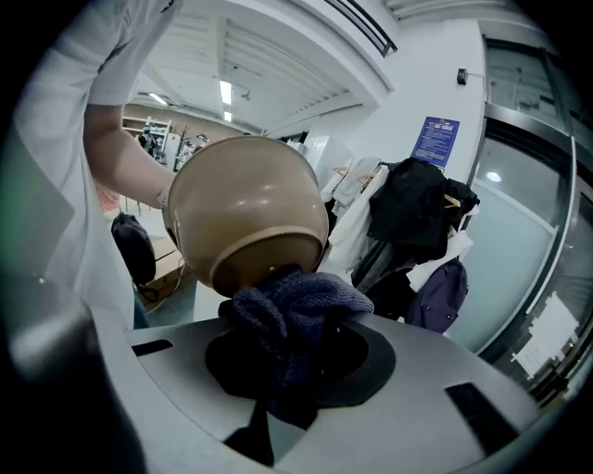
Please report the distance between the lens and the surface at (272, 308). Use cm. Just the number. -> 7.8
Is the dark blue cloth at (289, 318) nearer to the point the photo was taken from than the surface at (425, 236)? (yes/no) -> yes
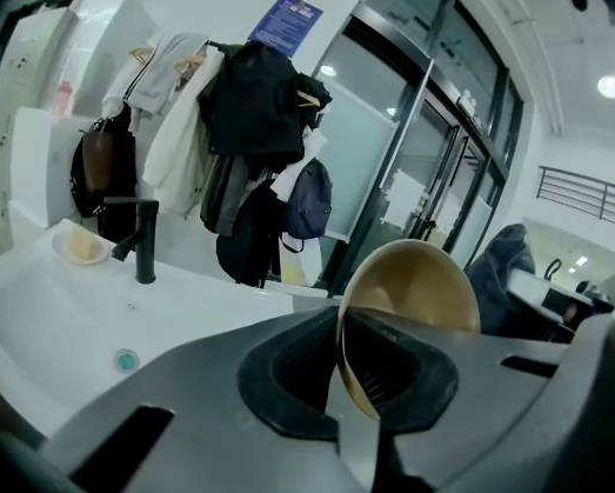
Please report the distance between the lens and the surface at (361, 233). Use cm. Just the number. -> 164.6
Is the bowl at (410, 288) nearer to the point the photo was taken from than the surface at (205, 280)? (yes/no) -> yes
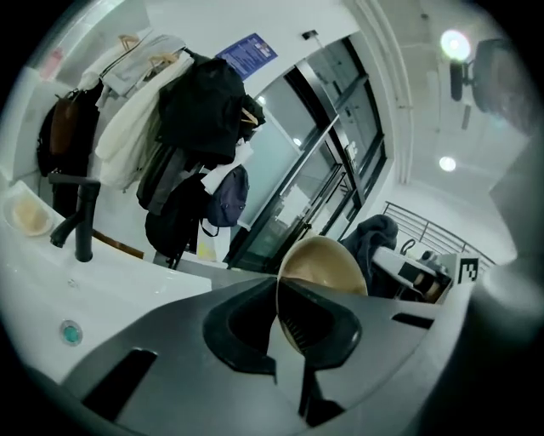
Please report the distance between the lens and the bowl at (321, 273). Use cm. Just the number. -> 13.9
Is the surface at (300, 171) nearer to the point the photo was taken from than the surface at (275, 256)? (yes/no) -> yes
